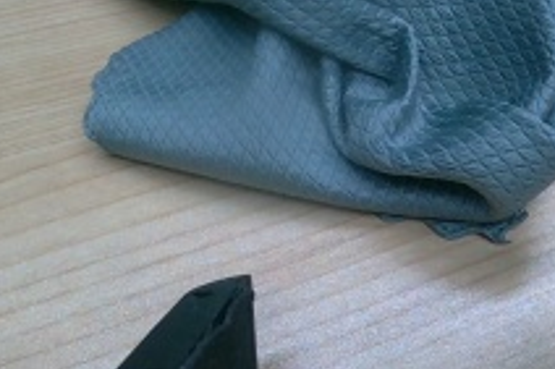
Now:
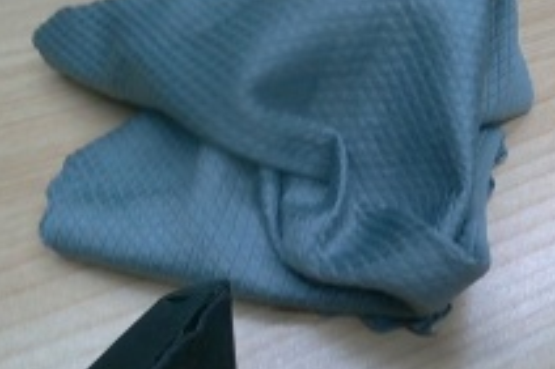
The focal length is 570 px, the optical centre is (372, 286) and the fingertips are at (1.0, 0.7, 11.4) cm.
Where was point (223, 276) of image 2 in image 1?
[281, 171]
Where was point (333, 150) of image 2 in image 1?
[402, 42]
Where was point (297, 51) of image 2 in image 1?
out of view
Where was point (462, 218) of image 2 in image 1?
[548, 106]
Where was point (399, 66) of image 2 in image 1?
out of view
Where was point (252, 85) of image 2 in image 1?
out of view
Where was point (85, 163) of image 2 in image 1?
[132, 58]
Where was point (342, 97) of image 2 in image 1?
out of view
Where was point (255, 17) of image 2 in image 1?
out of view
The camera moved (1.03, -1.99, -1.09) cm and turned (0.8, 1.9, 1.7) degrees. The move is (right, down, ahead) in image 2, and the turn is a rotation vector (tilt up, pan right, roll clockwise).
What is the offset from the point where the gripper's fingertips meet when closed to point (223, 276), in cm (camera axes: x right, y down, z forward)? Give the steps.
Match in image 1: (281, 171)
Lens distortion: small
Without the rotation = (281, 171) rotated by (-0.8, -1.9, -1.7) degrees = (259, 182)
Parallax in y = 182 − 276 = -94 px
Pixels from centre = 182 − 286 = -104 px
Depth = (focal length × move down − pixels from centre × move ahead) / parallax = (570 × (-1.99) − (-104) × (-1.09)) / (-94) = (-1134.3 − 113.36) / (-94) = -1247.66 / (-94) = 13.3 cm
Right of the camera = (x − centre x) × depth / focal length = (223 − 372) × 13.3 / 570 = -3.5 cm
Down from the camera = (y − centre y) × depth / focal length = (276 − 286) × 13.3 / 570 = -0.2 cm
Offset = (right, down, depth) − fingertips = (-3.5, -0.2, 13.3) − (1.0, 0.7, 11.4) = (-4.5, -0.9, 1.9) cm
Between the fingers? no
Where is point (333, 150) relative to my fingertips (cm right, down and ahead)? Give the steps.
Match in image 1: (402, 42)
Lens distortion: small
Without the rotation = (402, 42) rotated by (-0.8, -1.9, -1.7) degrees = (376, 51)
Parallax in y = 51 − 150 = -99 px
Pixels from centre = 51 − 286 = -235 px
Depth = (focal length × move down − pixels from centre × move ahead) / parallax = (570 × (-1.99) − (-235) × (-1.09)) / (-99) = (-1134.3 − 256.15) / (-99) = -1390.45 / (-99) = 14.0 cm
Right of the camera = (x − centre x) × depth / focal length = (333 − 372) × 14.0 / 570 = -1.0 cm
Down from the camera = (y − centre y) × depth / focal length = (150 − 286) × 14.0 / 570 = -3.3 cm
Offset = (right, down, depth) − fingertips = (-1.0, -3.3, 14.0) − (1.0, 0.7, 11.4) = (-2.0, -4.0, 2.6) cm
Between the fingers? no
